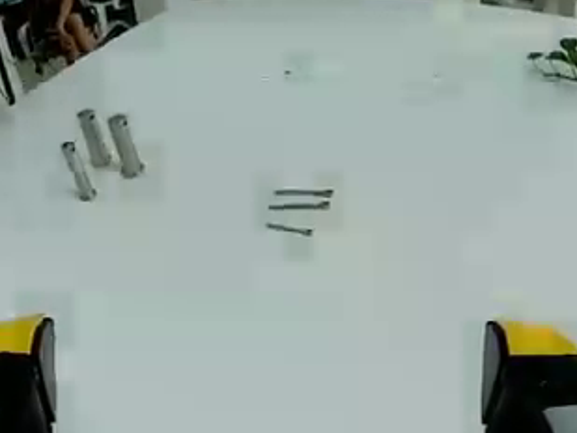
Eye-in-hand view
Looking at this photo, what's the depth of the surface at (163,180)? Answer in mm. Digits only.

380

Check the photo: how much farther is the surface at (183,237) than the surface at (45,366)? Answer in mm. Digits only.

203

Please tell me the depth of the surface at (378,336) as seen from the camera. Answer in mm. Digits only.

243

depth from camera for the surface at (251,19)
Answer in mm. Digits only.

828

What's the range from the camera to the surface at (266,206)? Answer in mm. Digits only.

344

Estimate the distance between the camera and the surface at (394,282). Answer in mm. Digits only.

274

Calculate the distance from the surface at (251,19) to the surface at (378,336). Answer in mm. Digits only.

801

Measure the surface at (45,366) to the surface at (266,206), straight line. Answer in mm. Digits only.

246

